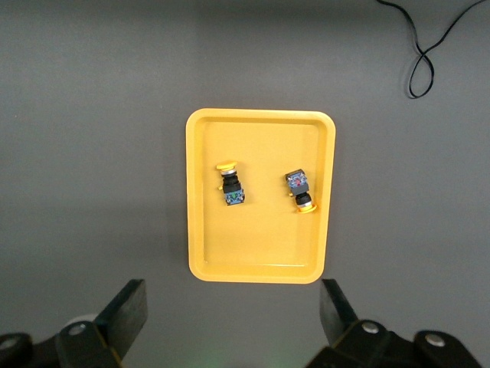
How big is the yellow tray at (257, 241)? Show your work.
Real size ≈ 33.0 cm
Edge pixels: (256, 281), (261, 110)
Size in the image = √((261 - 256)² + (281 - 110)²) = 171 px
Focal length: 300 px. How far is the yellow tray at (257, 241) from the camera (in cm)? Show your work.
Distance = focal length × real size / size in the image = 300 × 33.0 / 171 = 57.9 cm
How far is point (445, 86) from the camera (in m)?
0.53
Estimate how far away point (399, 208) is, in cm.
57.6
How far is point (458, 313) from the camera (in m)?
0.62
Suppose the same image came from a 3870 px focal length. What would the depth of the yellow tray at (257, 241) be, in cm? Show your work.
Distance = focal length × real size / size in the image = 3870 × 33.0 / 171 = 746.8 cm
